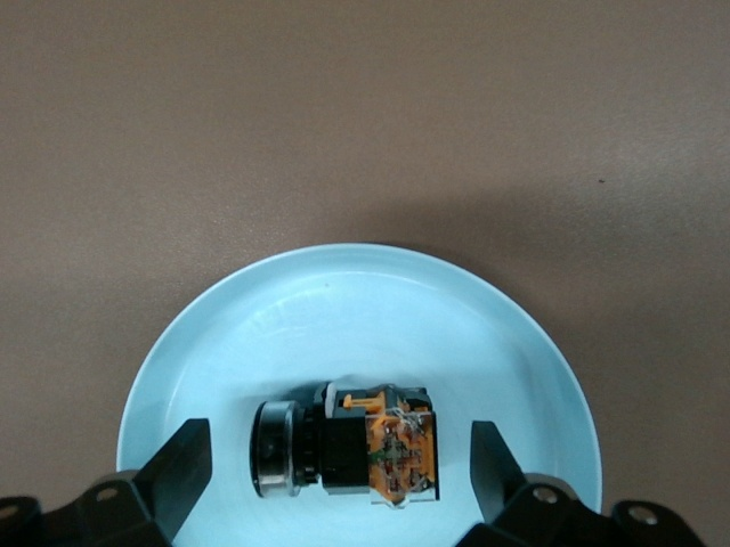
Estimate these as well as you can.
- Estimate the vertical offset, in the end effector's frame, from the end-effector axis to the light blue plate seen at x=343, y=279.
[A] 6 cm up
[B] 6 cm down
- A
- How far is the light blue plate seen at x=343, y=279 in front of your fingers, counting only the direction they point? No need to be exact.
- 1 cm.
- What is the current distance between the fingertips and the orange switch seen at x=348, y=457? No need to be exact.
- 1 cm.
